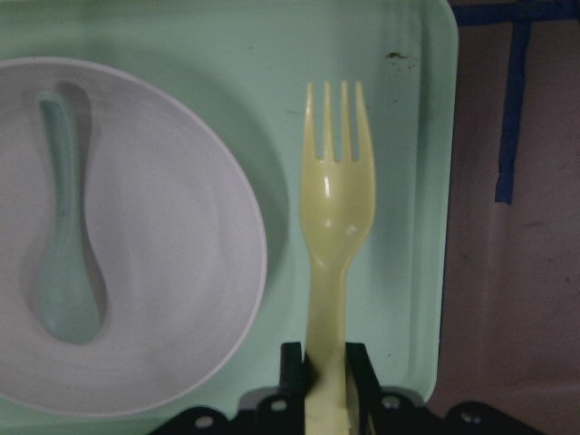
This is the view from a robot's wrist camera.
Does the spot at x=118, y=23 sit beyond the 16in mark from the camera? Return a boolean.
False

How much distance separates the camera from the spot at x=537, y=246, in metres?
Close to 0.247m.

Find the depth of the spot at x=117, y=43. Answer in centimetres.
Depth: 20.7cm.

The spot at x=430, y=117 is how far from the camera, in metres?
About 0.222m from the camera.

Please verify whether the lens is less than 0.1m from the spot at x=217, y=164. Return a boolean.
False

